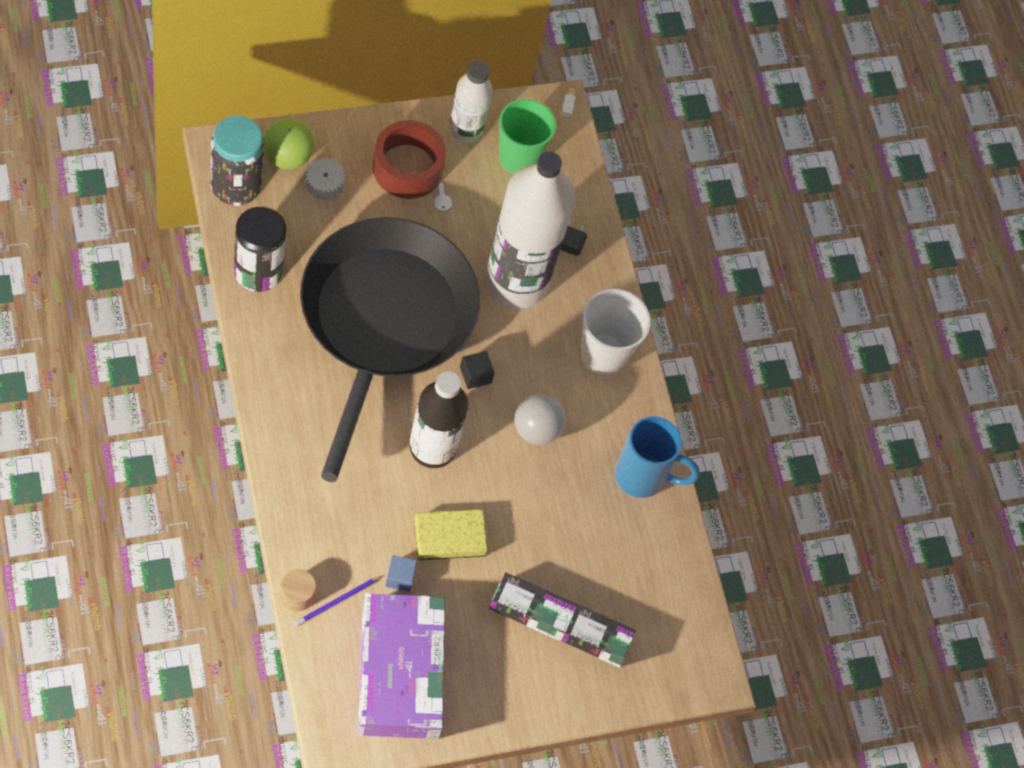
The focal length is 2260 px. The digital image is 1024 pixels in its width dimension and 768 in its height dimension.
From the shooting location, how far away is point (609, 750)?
11.357 ft

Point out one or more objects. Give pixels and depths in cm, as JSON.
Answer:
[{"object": "bottle", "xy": [471, 103], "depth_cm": 308.2}, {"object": "ball", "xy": [540, 419], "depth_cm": 293.0}]

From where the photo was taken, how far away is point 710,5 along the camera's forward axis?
4.095 meters

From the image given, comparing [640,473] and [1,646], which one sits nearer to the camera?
[640,473]

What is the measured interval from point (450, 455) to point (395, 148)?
48.4 cm

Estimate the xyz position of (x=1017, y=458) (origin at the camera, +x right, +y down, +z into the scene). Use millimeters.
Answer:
(844, 124, 3773)

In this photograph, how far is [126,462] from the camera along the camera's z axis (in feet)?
11.693

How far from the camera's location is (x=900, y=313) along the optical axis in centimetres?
386.6

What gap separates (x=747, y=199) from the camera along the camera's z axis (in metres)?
3.925

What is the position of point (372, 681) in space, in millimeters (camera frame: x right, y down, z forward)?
(-170, 363, 2759)

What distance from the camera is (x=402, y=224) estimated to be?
305.6 centimetres

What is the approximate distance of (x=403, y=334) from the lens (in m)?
3.024

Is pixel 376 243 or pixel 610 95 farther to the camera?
pixel 610 95

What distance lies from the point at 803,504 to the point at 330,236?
105.1cm

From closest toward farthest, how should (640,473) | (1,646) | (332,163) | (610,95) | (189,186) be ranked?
(640,473) → (332,163) → (1,646) → (189,186) → (610,95)

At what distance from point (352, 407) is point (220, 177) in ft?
1.226

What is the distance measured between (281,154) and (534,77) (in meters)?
1.003

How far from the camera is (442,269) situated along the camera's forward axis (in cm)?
306.8
